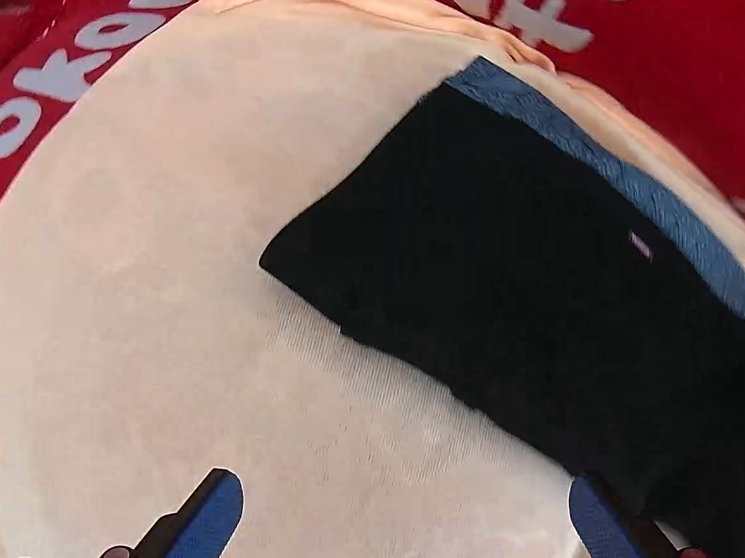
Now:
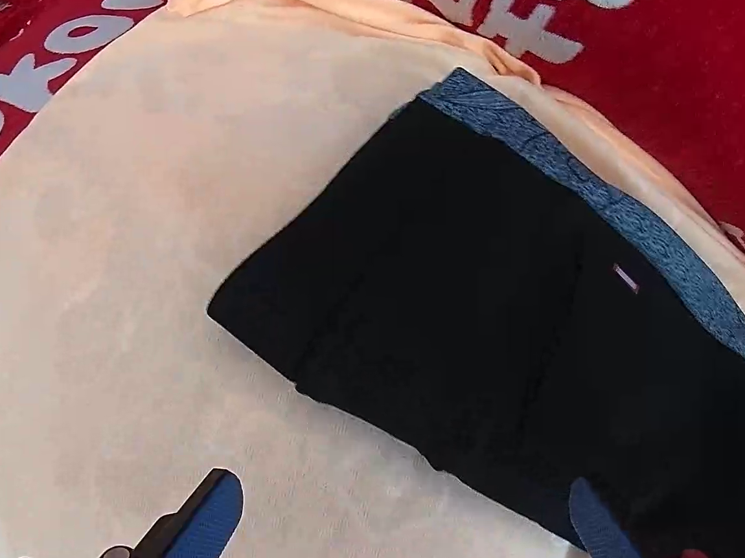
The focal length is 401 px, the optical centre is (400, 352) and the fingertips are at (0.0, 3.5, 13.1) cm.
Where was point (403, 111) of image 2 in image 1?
[430, 96]
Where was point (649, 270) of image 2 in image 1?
[662, 239]
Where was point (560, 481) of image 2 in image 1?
[585, 434]
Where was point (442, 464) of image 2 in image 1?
[477, 403]
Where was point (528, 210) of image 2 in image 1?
[548, 181]
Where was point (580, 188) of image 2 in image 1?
[594, 162]
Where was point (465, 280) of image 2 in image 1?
[493, 242]
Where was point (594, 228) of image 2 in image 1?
[609, 199]
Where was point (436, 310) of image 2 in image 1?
[468, 266]
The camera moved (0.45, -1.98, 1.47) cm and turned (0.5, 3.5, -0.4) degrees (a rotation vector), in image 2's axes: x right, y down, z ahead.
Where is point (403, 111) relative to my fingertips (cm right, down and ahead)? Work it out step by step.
Same point in image 1: (430, 96)
Lens distortion: too large to triangulate
Depth by eye ≈ 18.3 cm
Right of the camera ≈ 0.2 cm
Down from the camera ≈ -12.7 cm
From the fingertips = (right, down, depth) - fingertips = (0.2, -12.7, 18.3) - (0.0, 3.5, 13.1) = (0.2, -16.2, 5.2) cm
Is that point where the fingertips would close? no
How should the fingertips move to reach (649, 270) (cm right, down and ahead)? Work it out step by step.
Same point in image 1: (662, 239)
Lens distortion: too large to triangulate
Depth by eye ≈ 20.0 cm
Right of the camera ≈ 14.7 cm
Down from the camera ≈ -4.9 cm
From the fingertips = (right, down, depth) - fingertips = (14.7, -4.9, 20.0) - (0.0, 3.5, 13.1) = (14.7, -8.4, 6.9) cm
Is that point where the fingertips would close? no
